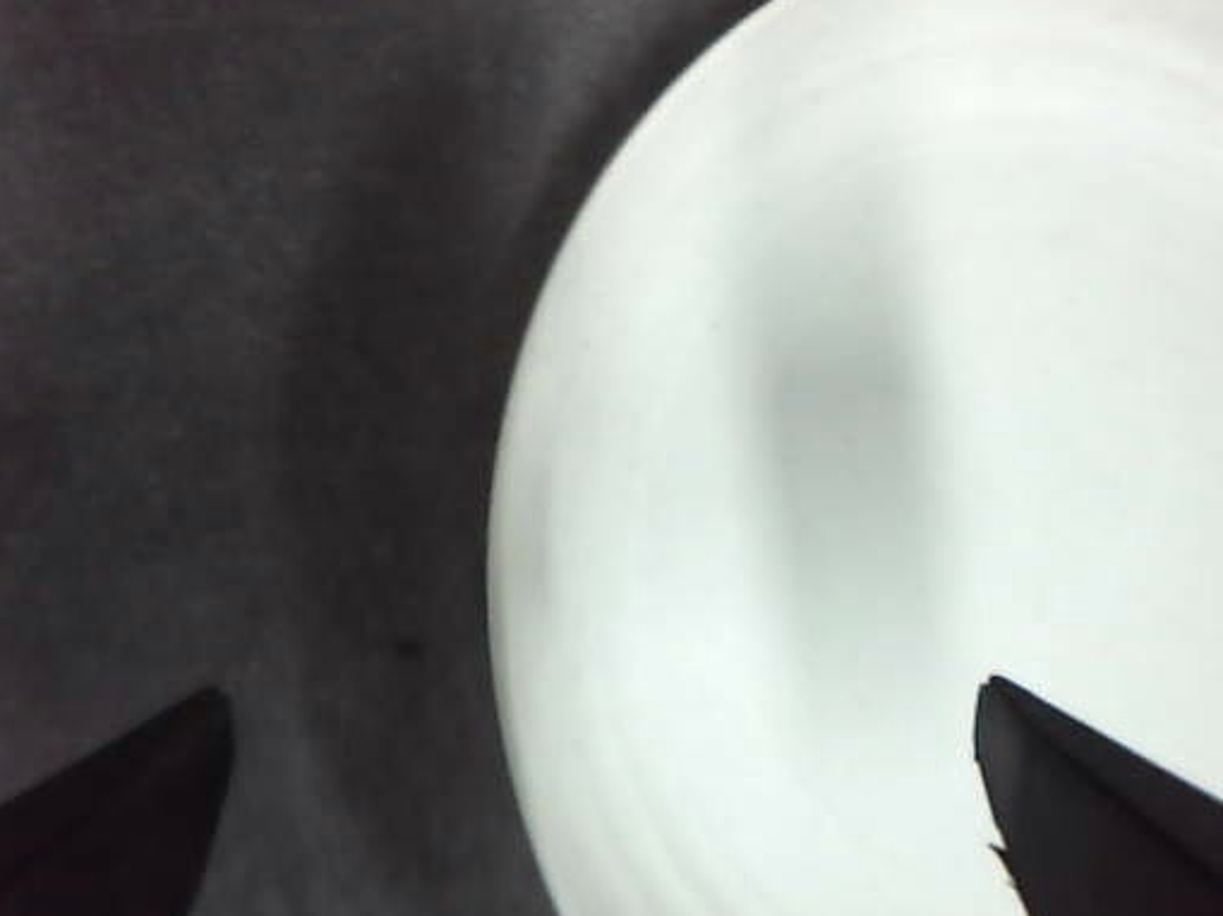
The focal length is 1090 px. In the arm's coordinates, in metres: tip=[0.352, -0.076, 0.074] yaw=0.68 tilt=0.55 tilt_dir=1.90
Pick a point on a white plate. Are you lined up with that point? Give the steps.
White plate: pixel (950, 475)
Where the gripper would land: (565, 692)
Error right in the image: about 0.072 m
Error up in the image: about 0.035 m
Image right, in the arm's axes = (cos(yaw), sin(yaw)) = (cos(0.68), sin(0.68)) = (0.778, 0.629)
Image up, in the arm's axes = (-sin(yaw), cos(yaw)) = (-0.629, 0.778)
Move = error right * image right + error up * image up = 0.072 * (0.778, 0.629) + 0.035 * (-0.629, 0.778) = (0.034, 0.073) m
New position = tip + move = (0.352, -0.076) + (0.034, 0.073) = (0.386, -0.003) m
Distance to move = sqrt(0.034^2 + 0.073^2) = 0.081 m
Lined up (within 0.02 m)? 0.081 >= 0.02, so no
